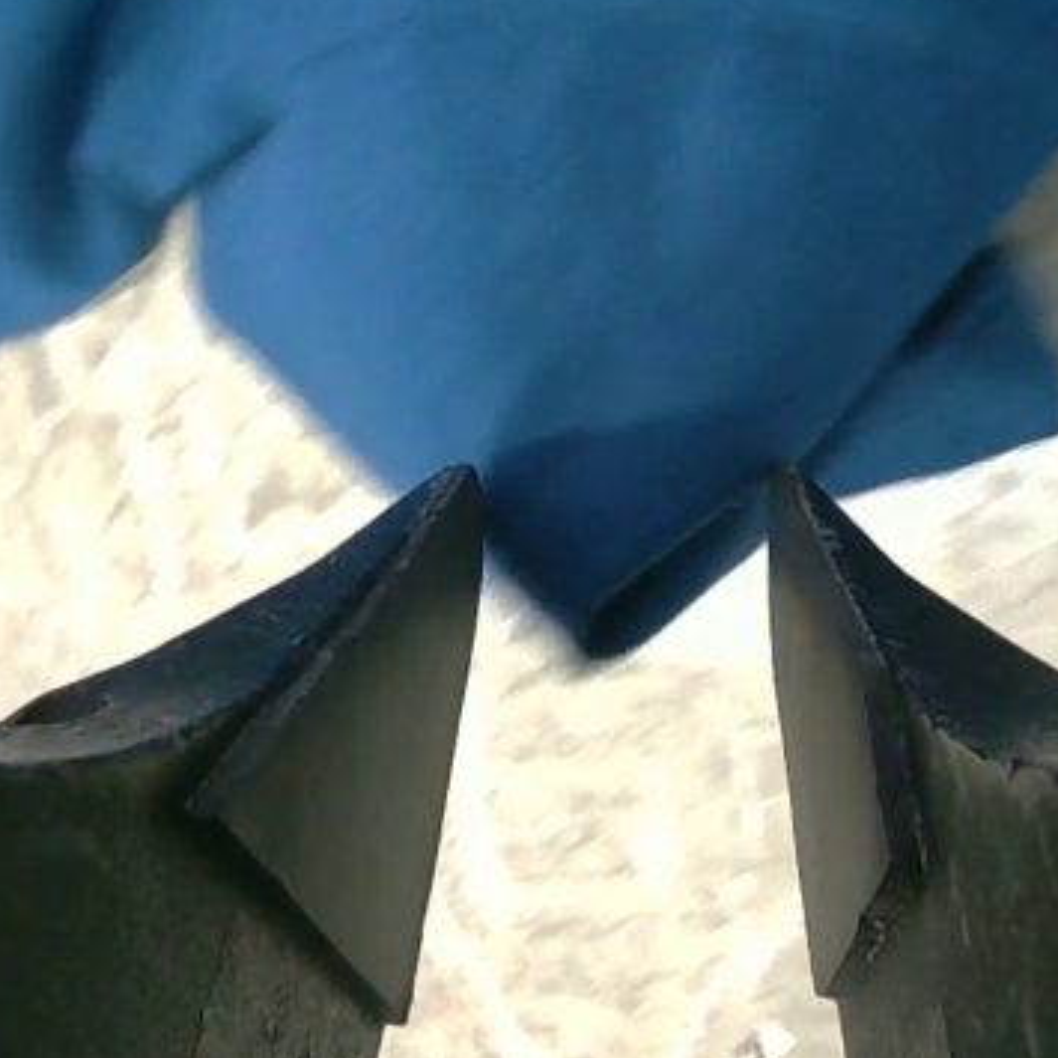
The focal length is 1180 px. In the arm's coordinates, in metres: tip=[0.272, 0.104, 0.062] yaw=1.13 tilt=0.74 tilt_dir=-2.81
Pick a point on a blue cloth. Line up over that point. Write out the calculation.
Blue cloth: at (594, 25)
Where the gripper would land: (714, 435)
Gap right in the image: about -0.031 m
Gap up in the image: about 0.054 m
Image right, in the arm's axes = (cos(yaw), sin(yaw)) = (cos(1.13), sin(1.13)) = (0.427, 0.904)
Image up, in the arm's axes = (-sin(yaw), cos(yaw)) = (-0.904, 0.427)
Move = gap right * image right + gap up * image up = -0.031 * (0.427, 0.904) + 0.054 * (-0.904, 0.427) = (-0.062, -0.005) m
New position = tip + move = (0.272, 0.104) + (-0.062, -0.005) = (0.210, 0.099) m
Distance to move = sqrt((-0.062)^2 + (-0.005)^2) = 0.062 m
Lined up already (within 0.02 m)? 0.062 >= 0.02, so no
